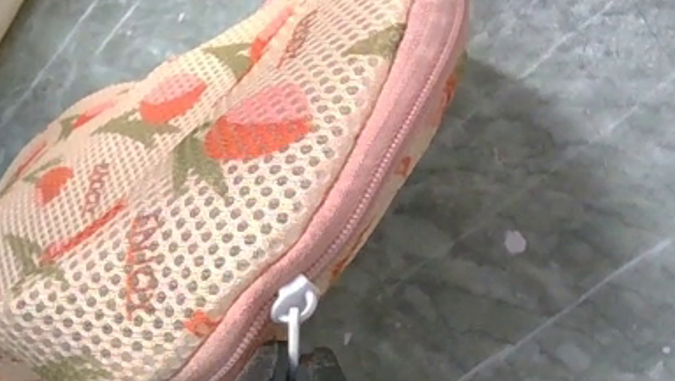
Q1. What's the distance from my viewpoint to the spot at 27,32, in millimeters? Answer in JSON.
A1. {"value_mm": 453}

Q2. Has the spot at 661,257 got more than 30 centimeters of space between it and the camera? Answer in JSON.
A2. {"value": false}

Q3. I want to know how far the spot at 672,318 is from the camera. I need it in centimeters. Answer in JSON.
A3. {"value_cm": 20.6}

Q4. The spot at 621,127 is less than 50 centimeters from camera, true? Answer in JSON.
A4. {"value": true}

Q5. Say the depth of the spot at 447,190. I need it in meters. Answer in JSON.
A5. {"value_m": 0.258}

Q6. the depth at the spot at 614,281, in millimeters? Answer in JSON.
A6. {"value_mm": 218}

